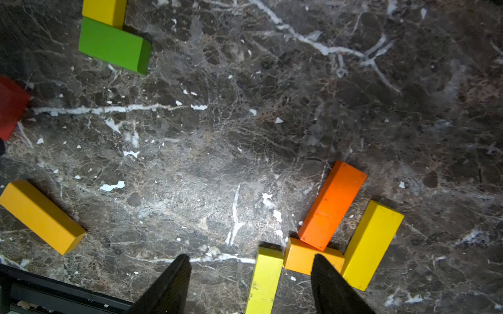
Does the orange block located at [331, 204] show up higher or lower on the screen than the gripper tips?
higher
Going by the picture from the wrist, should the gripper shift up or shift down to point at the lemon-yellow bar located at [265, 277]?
down
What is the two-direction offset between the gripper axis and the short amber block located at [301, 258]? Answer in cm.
right 5.6 centimeters, down 8.7 centimeters
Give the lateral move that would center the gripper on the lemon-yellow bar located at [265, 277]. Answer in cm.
right 1.8 centimeters
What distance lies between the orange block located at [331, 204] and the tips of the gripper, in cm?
12.3 centimeters
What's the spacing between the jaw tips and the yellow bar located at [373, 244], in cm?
16.4 centimeters
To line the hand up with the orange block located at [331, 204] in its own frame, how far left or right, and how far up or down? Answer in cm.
right 8.5 centimeters, down 3.2 centimeters
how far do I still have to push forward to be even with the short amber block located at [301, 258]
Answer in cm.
6.5 centimeters
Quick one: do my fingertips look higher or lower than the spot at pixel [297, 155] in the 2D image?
lower
